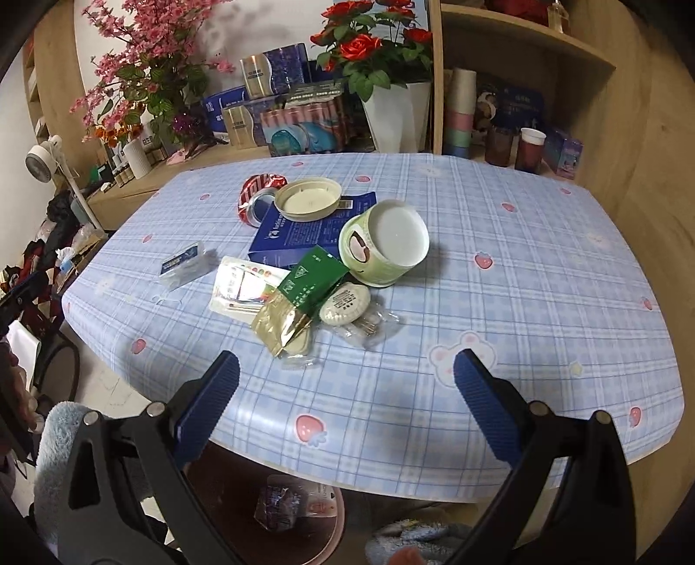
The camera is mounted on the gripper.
> in the frame, does the brown round bin at (228,481) sit left or right of the cup?
left
> Is the cup too wide to fit between gripper fingers opened all the way to 40mm? Answer yes or no.
yes
> with the brown round bin at (228,481) as reference, is the cup up or down in the image
up
